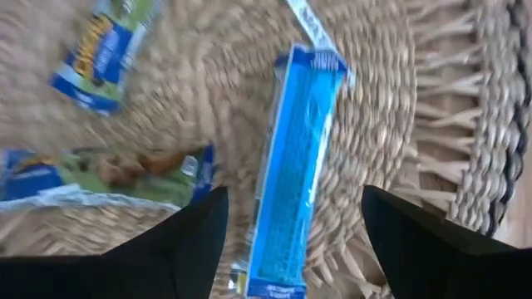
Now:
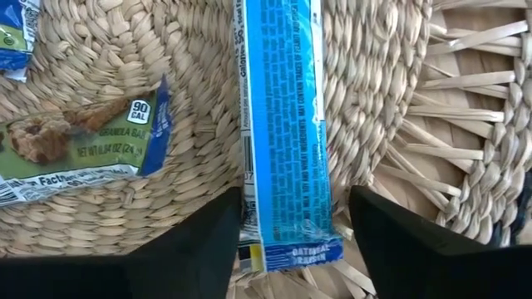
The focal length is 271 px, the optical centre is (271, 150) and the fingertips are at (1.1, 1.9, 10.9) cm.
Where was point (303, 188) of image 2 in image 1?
[287, 246]
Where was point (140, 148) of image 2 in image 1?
[186, 195]
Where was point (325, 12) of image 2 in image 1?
[336, 121]
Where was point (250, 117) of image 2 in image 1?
[263, 188]
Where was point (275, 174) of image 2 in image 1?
[270, 231]
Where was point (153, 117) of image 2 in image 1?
[197, 171]
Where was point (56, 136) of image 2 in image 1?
[129, 171]
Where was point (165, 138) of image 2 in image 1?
[204, 189]
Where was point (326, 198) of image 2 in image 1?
[300, 257]
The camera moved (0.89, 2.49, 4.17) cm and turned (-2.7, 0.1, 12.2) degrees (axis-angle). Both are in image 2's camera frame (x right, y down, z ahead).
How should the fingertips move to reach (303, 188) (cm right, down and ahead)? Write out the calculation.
Same point in image 1: (287, 246)
Lens distortion: small
With the camera's turn undone = (287, 246) rotated by (2.7, -0.1, -12.2) degrees = (305, 227)
Shift in y = 227 - 188 = 39 px
Pixels from centre = 227 - 150 = 77 px
Depth = (focal length * move down - pixels from centre * move ahead) / shift = (271 * 2.49 - 77 * 4.17) / 39 = (674.79 - 321.09) / 39 = 353.7 / 39 = 9.1 cm
Right of the camera = (x - centre x) * depth / focal length = (303 - 271) * 9.1 / 271 = 1.1 cm
Down from the camera = (y - centre y) * depth / focal length = (188 - 150) * 9.1 / 271 = 1.3 cm
From the fingertips = (right, down, depth) - fingertips = (1.1, 1.3, 9.1) - (1.1, 1.9, 10.9) = (0.0, -0.6, -1.8) cm
Between the fingers? maybe
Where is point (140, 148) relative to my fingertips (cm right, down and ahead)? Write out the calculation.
Same point in image 1: (186, 195)
Lens distortion: small
With the camera's turn undone = (186, 195) rotated by (2.7, -0.1, -12.2) degrees = (196, 199)
Shift in x = 196 - 140 = 56 px
Pixels from centre = 196 - 271 = -75 px
Depth = (focal length * move right - pixels from centre * move ahead) / shift = (271 * 0.89 - (-75) * 4.17) / 56 = (241.19 - (-312.75)) / 56 = 553.94 / 56 = 9.9 cm
Right of the camera = (x - centre x) * depth / focal length = (140 - 271) * 9.9 / 271 = -4.8 cm
Down from the camera = (y - centre y) * depth / focal length = (148 - 150) * 9.9 / 271 = -0.1 cm
From the fingertips = (right, down, depth) - fingertips = (-4.8, -0.1, 9.9) - (1.1, 1.9, 10.9) = (-5.9, -2.0, -1.0) cm
Between the fingers? no
